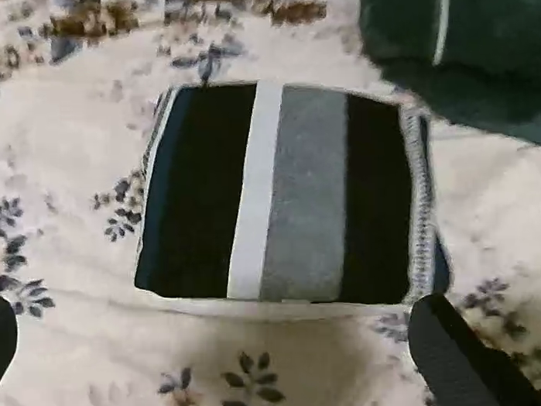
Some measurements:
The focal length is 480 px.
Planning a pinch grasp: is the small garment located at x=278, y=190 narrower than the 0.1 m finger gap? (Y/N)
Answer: N
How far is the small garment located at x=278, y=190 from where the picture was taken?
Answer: about 0.428 m
